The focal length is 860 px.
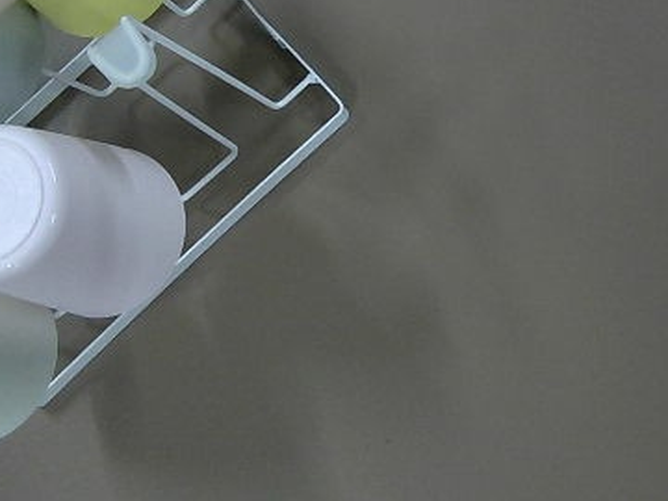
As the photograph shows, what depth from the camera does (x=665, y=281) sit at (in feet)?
1.349

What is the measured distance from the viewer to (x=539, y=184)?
0.431m

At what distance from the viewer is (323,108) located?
46.0cm

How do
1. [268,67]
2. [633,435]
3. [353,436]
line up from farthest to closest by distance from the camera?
[268,67] > [353,436] > [633,435]

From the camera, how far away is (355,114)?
457mm

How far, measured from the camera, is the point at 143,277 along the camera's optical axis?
14.28 inches

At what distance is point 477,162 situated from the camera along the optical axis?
1.440 ft

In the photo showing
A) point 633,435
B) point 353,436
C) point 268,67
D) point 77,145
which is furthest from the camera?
point 268,67

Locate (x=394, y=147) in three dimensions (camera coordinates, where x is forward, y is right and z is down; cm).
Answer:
(45.0, 3.2, -5.4)

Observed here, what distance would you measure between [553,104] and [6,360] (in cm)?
27.9

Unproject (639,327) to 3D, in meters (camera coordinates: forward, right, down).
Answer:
(0.411, 0.148, 0.038)

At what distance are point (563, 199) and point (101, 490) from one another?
0.277 m

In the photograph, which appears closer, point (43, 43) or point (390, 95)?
point (43, 43)

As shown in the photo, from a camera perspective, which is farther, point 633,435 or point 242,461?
point 242,461

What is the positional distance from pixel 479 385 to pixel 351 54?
18.6cm

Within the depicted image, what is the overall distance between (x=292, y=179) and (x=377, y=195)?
47mm

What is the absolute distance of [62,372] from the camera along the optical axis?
18.61 inches

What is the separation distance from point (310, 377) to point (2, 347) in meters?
0.150

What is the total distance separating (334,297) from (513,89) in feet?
0.466

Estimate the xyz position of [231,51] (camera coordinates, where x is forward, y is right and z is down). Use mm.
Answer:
(476, -57, -110)

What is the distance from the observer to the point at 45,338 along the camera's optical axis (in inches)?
14.88

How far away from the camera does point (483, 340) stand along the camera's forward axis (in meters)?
0.427
